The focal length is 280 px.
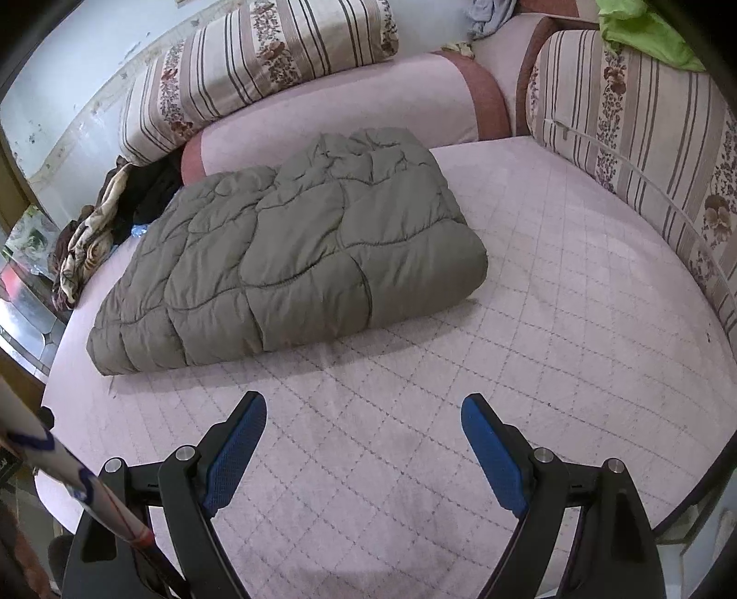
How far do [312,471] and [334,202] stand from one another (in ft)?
0.826

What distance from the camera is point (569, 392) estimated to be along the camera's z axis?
186mm

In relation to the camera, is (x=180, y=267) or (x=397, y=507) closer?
(x=397, y=507)

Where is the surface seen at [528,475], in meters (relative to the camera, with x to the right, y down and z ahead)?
(0.046, 0.044, 0.061)

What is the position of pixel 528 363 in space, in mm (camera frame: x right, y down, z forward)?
(142, 39, 215)

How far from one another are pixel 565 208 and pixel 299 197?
372mm

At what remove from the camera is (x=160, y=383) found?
0.301 metres

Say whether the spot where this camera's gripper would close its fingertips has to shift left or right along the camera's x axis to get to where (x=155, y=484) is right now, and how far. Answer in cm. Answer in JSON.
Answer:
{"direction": "left", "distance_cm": 6.2}

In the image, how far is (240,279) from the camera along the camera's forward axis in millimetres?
242

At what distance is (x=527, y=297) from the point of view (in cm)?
25.3

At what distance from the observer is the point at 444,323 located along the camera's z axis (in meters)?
0.262

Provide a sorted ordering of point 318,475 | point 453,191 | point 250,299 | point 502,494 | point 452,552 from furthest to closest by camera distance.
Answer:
point 453,191 > point 250,299 > point 318,475 > point 452,552 > point 502,494

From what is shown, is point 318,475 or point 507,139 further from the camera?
point 507,139

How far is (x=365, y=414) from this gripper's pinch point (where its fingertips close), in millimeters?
108

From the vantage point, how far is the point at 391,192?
10.43 inches

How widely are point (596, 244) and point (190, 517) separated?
0.432m

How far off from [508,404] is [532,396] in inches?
0.90

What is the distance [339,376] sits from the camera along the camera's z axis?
256 millimetres

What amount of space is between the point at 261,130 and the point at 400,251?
0.511 metres

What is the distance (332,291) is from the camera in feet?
0.771

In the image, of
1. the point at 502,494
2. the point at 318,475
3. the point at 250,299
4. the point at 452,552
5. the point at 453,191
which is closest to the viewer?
the point at 502,494

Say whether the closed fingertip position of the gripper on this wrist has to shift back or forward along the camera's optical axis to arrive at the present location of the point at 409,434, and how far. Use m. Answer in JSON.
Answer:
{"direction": "forward", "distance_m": 0.080}

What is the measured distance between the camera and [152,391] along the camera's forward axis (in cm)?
29.6

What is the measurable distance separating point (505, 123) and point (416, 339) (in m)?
0.602

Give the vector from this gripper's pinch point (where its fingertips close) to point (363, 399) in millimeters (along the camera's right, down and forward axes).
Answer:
(-2, 33, 108)

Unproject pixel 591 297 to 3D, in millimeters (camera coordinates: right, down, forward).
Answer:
(240, -22, 229)
